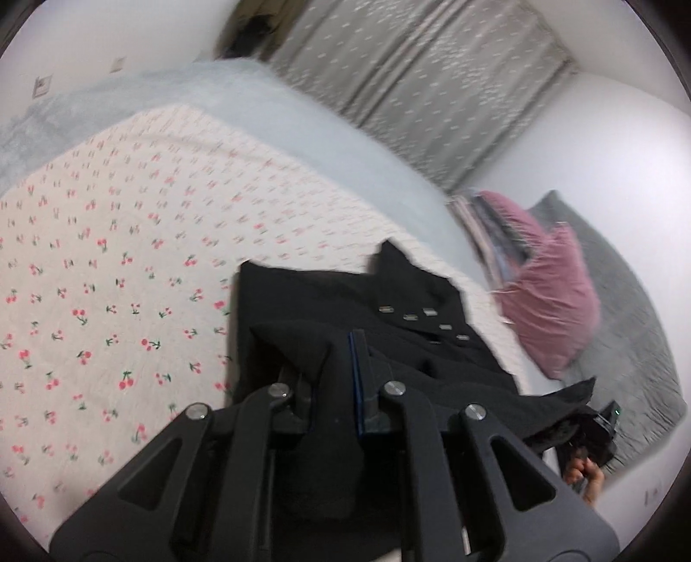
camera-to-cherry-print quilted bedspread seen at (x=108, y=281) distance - 17.4 cm
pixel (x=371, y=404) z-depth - 7.8 cm
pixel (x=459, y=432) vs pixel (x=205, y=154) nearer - Pixel (x=459, y=432)
